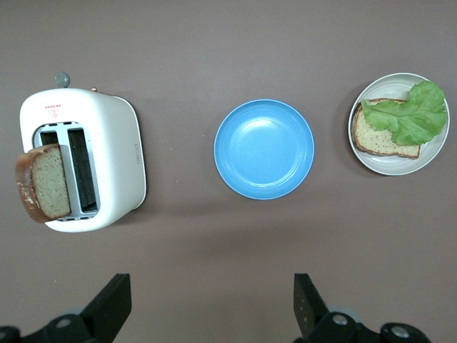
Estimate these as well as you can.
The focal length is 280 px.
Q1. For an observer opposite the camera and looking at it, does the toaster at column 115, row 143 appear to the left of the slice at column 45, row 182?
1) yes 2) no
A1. 1)

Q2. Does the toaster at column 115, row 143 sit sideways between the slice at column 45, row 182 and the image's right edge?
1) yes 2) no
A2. 1)

